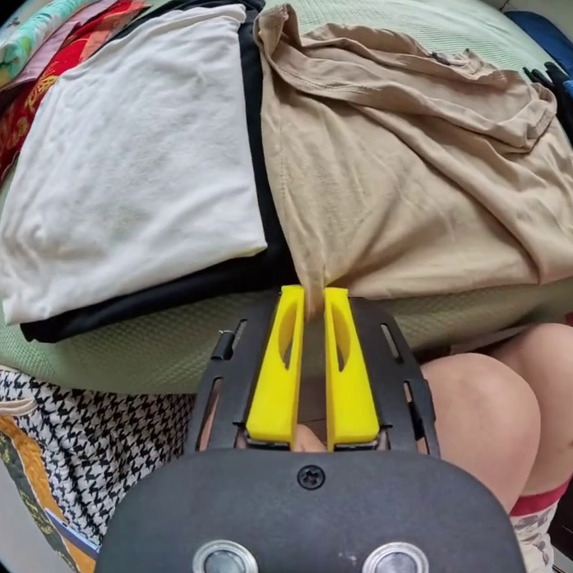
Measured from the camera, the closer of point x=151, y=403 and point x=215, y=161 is point x=215, y=161.
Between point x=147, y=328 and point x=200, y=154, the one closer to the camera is point x=200, y=154.
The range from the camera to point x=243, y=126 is 7.2 in.
